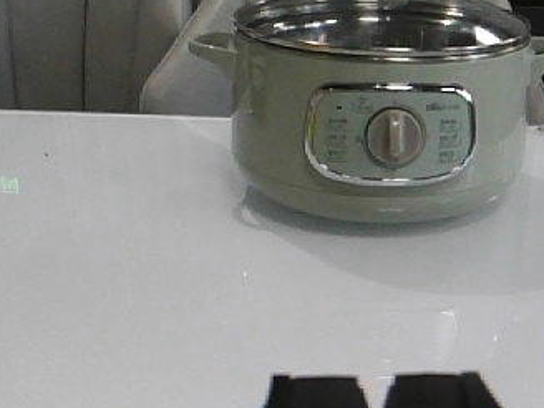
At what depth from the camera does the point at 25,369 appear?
47.1 cm

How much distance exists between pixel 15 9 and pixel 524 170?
1116 mm

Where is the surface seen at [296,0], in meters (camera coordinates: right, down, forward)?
(0.020, -0.167, 0.675)

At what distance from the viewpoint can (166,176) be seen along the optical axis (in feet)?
2.440

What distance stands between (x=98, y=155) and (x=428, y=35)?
1.153 feet

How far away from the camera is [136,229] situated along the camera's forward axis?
0.639 metres

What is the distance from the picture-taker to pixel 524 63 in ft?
1.991

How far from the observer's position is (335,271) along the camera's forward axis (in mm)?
568

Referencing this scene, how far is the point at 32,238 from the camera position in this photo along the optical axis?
62.7 cm

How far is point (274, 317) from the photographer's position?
0.510 metres

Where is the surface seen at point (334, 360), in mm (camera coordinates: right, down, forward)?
(35, 89, 464)

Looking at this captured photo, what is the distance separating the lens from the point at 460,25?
0.615m

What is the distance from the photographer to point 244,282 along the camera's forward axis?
0.556 m

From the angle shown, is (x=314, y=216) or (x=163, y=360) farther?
(x=314, y=216)

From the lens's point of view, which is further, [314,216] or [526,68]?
[314,216]

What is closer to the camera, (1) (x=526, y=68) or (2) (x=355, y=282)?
(2) (x=355, y=282)

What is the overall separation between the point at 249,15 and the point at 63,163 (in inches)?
9.17

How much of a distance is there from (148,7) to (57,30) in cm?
22.0

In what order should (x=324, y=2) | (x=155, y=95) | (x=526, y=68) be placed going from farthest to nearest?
(x=155, y=95) > (x=324, y=2) > (x=526, y=68)

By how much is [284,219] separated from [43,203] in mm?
197

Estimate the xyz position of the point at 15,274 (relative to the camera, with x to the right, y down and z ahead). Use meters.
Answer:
(-0.170, 0.047, 0.574)

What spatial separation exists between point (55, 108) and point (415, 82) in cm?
116.8

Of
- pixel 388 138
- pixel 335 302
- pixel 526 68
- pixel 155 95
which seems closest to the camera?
pixel 335 302
